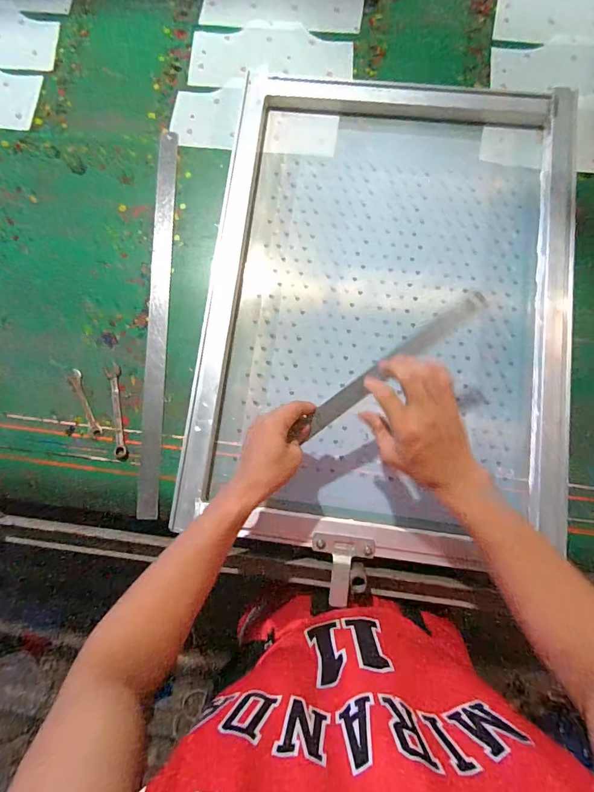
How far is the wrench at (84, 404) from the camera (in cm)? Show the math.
Edges: (72, 369), (97, 438)
Actual size across the line of sight ≈ 11.3 cm
Apparent size = √((97 - 72)² + (438 - 369)²) = 73 px
Focal length ≈ 400 px
Distance = focal length · actual size / apparent size = 400 · 11.3 / 73 = 61.9 cm
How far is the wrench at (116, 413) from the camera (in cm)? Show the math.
Edges: (112, 367), (123, 461)
Actual size across the line of sight ≈ 14.6 cm
Apparent size = √((123 - 112)² + (461 - 367)²) = 95 px
Distance = focal length · actual size / apparent size = 400 · 14.6 / 95 = 61.5 cm
